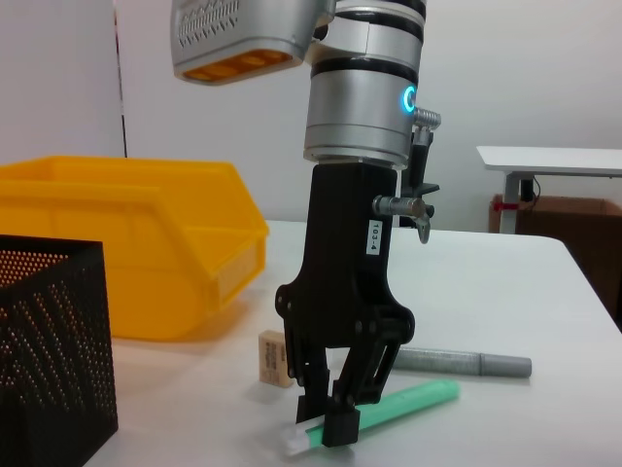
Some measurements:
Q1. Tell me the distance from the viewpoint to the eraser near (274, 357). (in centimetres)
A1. 37.8

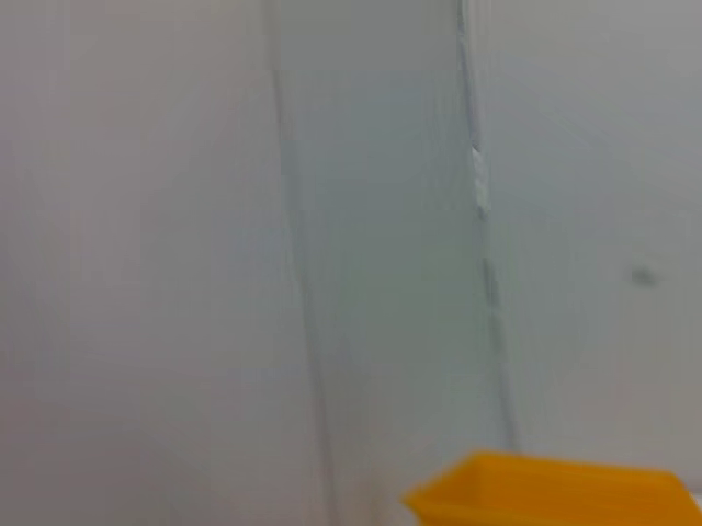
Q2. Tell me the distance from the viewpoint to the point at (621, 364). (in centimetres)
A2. 87.7

